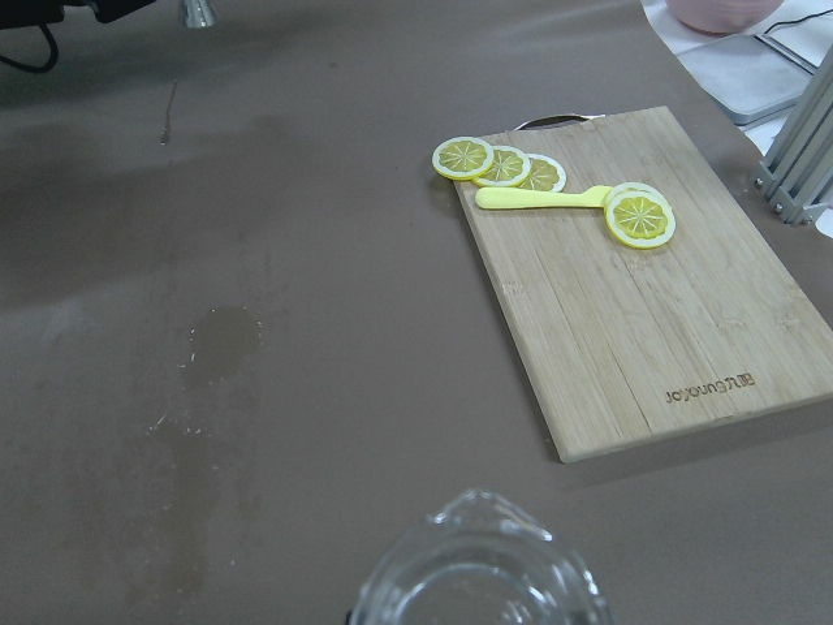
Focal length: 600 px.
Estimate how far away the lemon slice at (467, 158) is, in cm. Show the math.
Actual size ≈ 5.8 cm
Edges: (432, 158), (493, 158)
Apparent size = 493 − 432 = 61 px
Distance from the camera = focal length × actual size / apparent size = 600 × 5.8 / 61 = 57.0 cm
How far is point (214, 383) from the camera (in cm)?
46.0
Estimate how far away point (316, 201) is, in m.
0.57
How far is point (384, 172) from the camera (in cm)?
59.1
